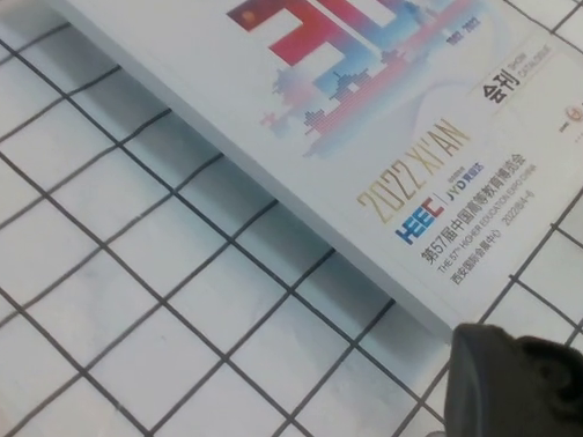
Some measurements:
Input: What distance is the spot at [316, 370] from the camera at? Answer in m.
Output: Roughly 0.321m from the viewpoint.
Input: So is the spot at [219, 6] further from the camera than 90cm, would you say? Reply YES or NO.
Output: NO
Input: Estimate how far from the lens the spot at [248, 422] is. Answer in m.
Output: 0.302m, roughly.
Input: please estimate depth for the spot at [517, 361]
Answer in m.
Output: It's about 0.100m away.
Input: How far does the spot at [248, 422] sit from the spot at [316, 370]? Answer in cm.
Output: Straight line: 4.0cm.
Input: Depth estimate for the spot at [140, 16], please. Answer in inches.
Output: The depth is 14.7in.
